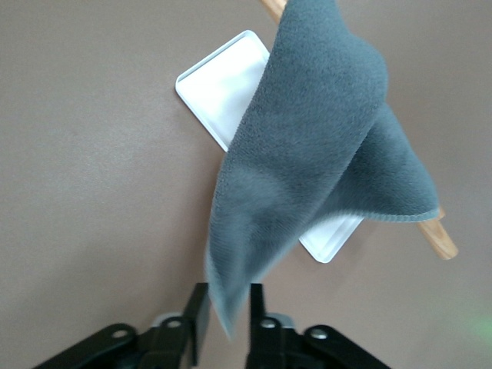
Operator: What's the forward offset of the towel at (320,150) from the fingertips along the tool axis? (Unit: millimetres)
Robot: It's 18 millimetres.
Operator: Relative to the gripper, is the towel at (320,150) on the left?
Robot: no
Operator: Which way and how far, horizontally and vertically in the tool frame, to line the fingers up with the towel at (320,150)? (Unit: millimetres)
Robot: It's 52 millimetres right and 83 millimetres up.
